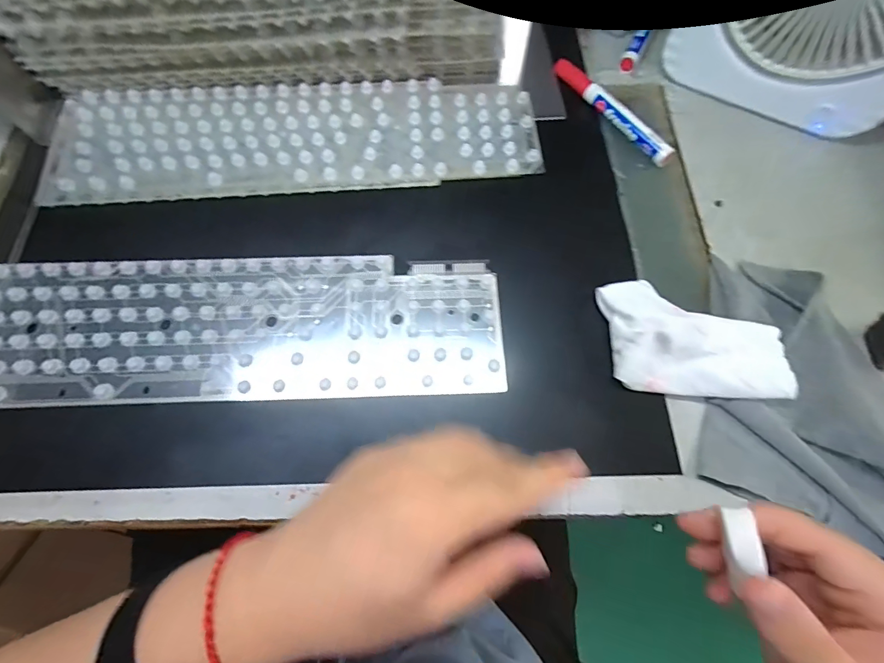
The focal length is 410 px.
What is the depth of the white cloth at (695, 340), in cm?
28.7
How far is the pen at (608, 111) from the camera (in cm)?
37.5
